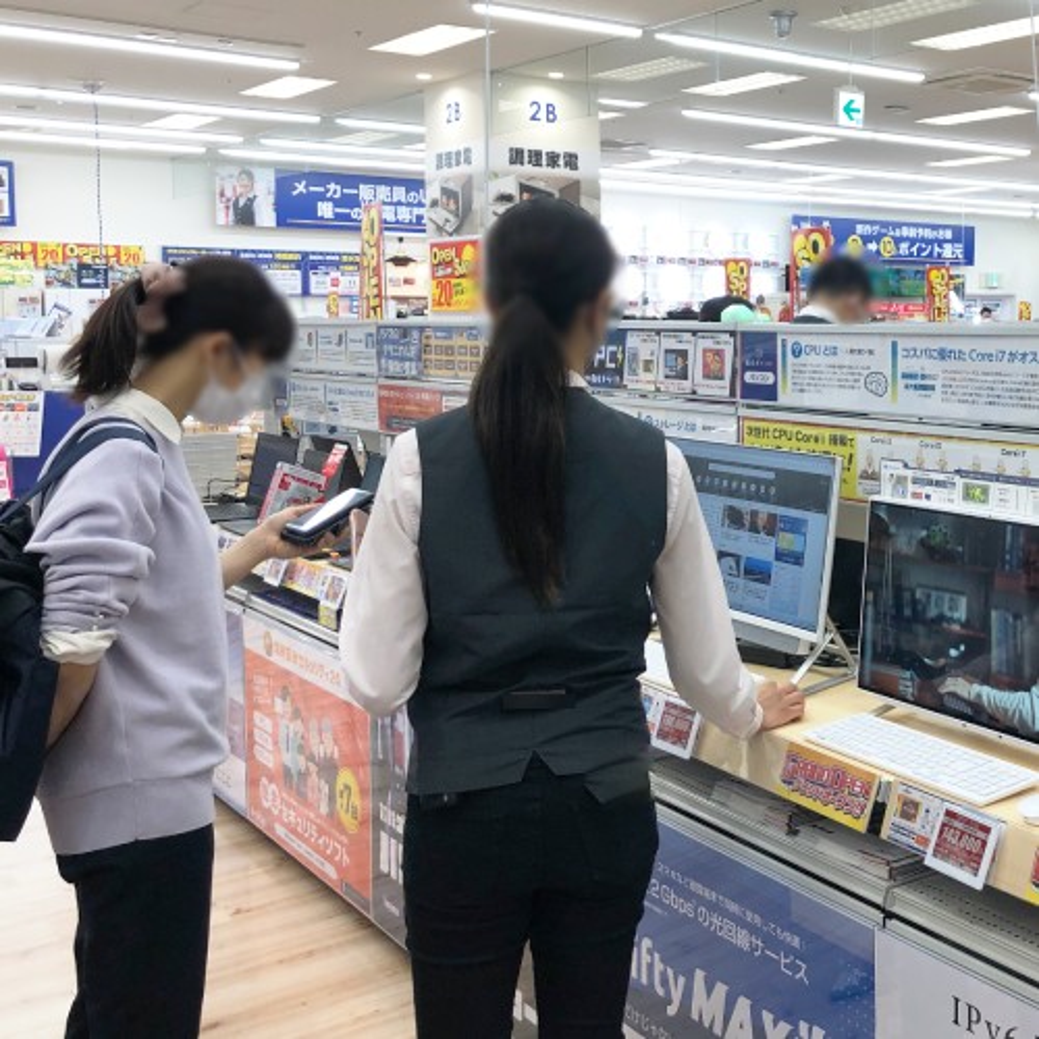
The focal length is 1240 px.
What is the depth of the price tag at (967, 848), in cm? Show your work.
Edges: (975, 811), (953, 879)
Physical size: about 9.6 cm
Apparent size = sqrt((975 - 953)^2 + (879 - 811)^2) = 71 px
Distance = focal length * physical size / apparent size = 1240 * 9.6 / 71 = 167.7 cm
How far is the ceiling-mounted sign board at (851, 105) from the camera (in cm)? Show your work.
Edges: (850, 88), (850, 128)
Physical size: about 28.9 cm
Apparent size = 128 - 88 = 40 px
Distance = focal length * physical size / apparent size = 1240 * 28.9 / 40 = 895.9 cm
